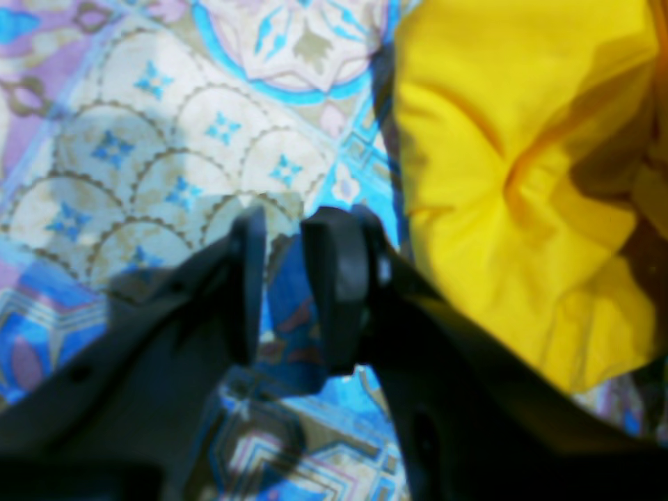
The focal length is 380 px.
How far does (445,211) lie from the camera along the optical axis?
0.149 m

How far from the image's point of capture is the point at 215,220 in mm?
140

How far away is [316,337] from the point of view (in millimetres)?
154

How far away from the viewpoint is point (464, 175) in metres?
0.146

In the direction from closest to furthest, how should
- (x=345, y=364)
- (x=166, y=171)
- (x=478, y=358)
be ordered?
(x=478, y=358) → (x=345, y=364) → (x=166, y=171)

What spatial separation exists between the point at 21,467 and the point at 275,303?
4.43 inches

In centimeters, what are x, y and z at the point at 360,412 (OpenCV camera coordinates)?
(1.1, 6.9, 16.0)

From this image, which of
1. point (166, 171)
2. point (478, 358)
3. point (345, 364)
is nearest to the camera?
point (478, 358)

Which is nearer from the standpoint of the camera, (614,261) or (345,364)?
(345,364)

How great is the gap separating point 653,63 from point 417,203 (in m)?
0.110

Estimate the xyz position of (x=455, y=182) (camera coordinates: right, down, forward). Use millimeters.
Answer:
(45, -25, 146)

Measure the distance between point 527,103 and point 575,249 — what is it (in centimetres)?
5.6

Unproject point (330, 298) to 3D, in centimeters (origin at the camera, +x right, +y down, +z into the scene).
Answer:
(-0.1, 1.2, 9.2)

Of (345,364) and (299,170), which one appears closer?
(345,364)

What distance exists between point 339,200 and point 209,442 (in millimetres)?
109

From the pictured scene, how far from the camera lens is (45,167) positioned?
123mm

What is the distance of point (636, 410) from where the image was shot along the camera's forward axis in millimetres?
213

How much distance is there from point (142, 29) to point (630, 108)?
18.9 centimetres

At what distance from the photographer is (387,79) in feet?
0.541

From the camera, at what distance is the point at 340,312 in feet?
0.294

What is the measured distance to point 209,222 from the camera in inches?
5.50

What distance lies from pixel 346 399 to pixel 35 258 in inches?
5.04

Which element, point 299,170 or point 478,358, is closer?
point 478,358
